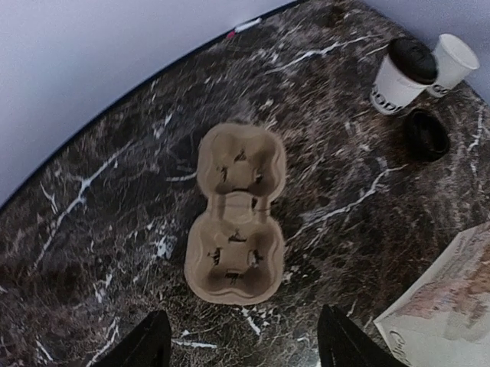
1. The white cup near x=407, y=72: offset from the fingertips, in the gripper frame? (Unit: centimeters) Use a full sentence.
In the end effector's own frame, reaching the white cup near x=407, y=72 takes a move of 22.4 cm right, 11.1 cm up and 25.8 cm forward.
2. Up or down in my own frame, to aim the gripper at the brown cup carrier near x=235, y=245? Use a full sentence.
In gripper coordinates, pointing straight at the brown cup carrier near x=235, y=245 requires the gripper to move down.
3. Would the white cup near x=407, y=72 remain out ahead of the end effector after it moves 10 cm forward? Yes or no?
yes
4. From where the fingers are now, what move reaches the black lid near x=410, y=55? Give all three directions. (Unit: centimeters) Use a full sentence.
To land the fingertips on the black lid near x=410, y=55, translate the gripper 23.4 cm right, 13.7 cm up and 26.5 cm forward.
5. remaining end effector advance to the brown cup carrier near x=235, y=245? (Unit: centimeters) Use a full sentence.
Only counting the approach direction, the brown cup carrier is forward of the fingertip plane by 20.0 cm.
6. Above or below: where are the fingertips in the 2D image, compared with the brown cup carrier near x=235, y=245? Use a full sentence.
The fingertips appear below the brown cup carrier near x=235, y=245 in the 2D image.
